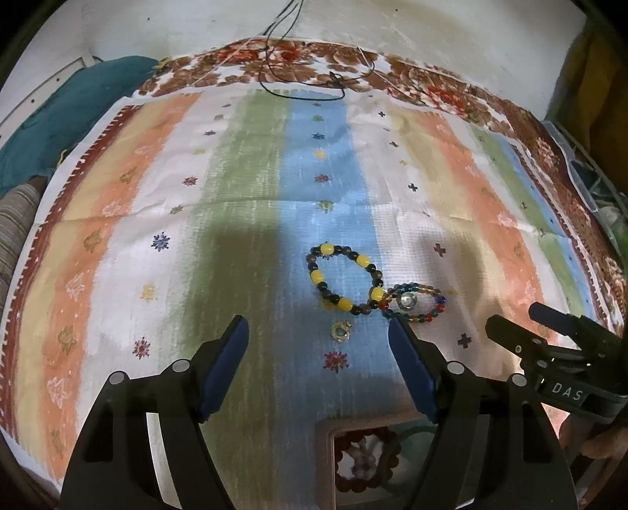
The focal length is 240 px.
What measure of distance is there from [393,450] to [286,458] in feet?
0.31

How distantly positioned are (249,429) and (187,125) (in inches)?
18.96

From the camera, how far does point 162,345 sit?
179 mm

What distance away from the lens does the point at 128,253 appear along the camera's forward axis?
21.6 centimetres

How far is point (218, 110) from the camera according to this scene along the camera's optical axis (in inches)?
15.33

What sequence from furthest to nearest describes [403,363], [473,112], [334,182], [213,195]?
[473,112] → [334,182] → [213,195] → [403,363]

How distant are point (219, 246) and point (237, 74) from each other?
56.3 cm

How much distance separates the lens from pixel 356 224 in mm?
280

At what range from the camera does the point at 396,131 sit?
41.8 cm

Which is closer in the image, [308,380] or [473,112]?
[308,380]

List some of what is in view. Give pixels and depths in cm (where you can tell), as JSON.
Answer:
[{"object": "yellow-and-dark bead bracelet", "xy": [314, 276]}, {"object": "silvery ring", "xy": [407, 301]}, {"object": "small charm", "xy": [340, 331], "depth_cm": 21.6}, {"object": "red bead bracelet", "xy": [387, 469]}, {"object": "small jewelry box", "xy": [324, 451]}, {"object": "multicolored glass bead bracelet", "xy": [433, 312]}]

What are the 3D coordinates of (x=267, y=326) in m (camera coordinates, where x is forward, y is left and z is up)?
(0.208, 0.045, -0.061)

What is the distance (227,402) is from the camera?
6.45 inches

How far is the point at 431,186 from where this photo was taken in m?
0.34

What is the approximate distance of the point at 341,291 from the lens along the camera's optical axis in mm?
236

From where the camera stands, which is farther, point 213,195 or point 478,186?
point 478,186

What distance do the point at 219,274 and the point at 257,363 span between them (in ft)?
0.31

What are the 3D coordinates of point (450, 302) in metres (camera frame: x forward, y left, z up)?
(0.238, -0.147, -0.049)
